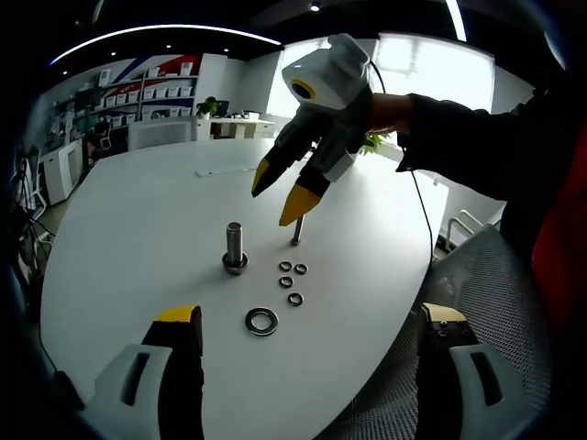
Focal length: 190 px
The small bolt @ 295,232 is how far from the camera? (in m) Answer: Around 0.318 metres.
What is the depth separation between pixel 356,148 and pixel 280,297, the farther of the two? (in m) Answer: Around 0.039 metres.
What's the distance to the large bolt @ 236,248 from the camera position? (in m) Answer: Around 0.228 metres.
